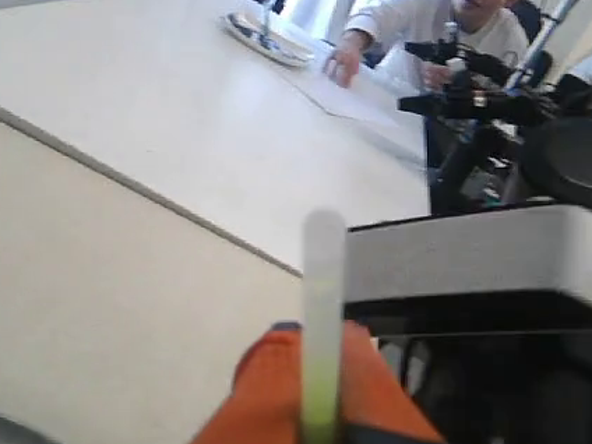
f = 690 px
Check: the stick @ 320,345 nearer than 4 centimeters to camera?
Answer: no
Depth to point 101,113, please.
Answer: The depth is 90.9 centimeters.
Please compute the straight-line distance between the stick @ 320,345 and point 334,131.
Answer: Just about 129.4 centimeters.
